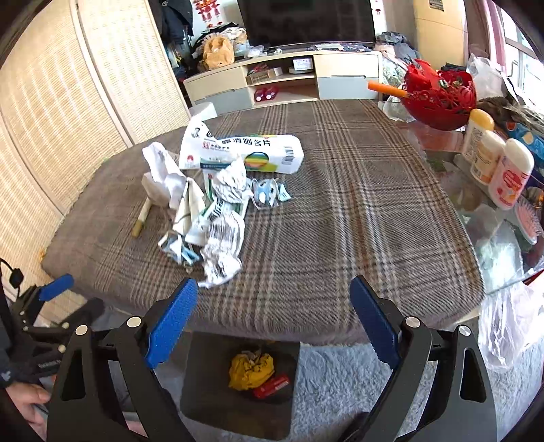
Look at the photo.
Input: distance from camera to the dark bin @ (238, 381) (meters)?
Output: Around 0.384 m
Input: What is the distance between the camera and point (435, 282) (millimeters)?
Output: Around 152 mm
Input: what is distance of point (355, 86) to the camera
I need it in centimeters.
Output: Around 116.5 cm
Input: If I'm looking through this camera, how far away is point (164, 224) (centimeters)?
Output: Around 28.6 cm
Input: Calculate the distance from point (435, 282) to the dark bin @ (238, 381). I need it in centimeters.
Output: Around 45.5 cm
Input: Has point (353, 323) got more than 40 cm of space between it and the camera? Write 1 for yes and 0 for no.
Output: 0
